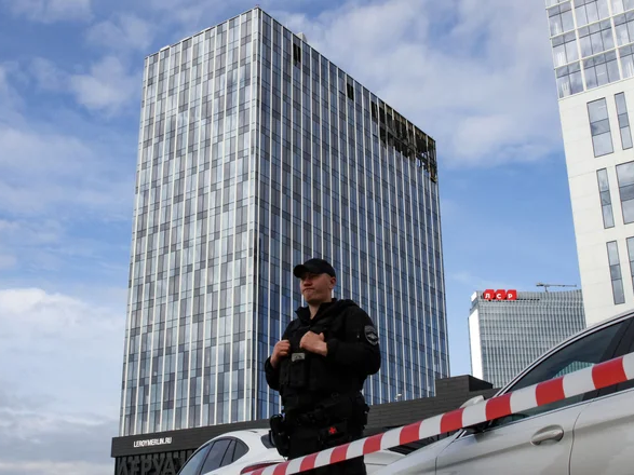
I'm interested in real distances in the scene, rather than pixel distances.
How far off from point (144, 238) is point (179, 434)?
25.5 m

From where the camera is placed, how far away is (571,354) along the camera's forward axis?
12.1 feet

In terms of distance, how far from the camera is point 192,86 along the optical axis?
69602 millimetres

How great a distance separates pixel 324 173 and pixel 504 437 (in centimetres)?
6718

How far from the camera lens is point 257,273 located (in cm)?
5913

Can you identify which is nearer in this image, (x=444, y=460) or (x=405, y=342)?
(x=444, y=460)

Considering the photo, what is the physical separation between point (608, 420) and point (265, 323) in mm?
56370

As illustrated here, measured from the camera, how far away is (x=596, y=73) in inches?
1575

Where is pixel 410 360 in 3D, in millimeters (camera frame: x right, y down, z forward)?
(9458, 12343, 76823)

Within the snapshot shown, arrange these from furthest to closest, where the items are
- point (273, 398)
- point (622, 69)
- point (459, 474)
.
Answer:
point (273, 398) → point (622, 69) → point (459, 474)

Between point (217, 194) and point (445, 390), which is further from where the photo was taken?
point (217, 194)

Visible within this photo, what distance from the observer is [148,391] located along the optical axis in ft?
208

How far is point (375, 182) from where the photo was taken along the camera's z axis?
78275 mm

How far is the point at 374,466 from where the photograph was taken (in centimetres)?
602

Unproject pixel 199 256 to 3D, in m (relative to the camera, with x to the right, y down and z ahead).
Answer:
(-9.85, 1.58, 63.59)

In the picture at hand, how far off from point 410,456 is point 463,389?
1074 inches

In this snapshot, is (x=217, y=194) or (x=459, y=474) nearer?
(x=459, y=474)

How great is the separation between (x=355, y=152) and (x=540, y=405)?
241ft

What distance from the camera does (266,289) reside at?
59827 mm

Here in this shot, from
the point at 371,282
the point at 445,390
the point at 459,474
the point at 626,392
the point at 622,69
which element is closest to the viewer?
the point at 626,392

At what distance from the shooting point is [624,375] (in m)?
3.00

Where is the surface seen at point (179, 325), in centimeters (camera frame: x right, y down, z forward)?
(-1140, 731, 6310)

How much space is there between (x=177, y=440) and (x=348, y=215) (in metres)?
31.3
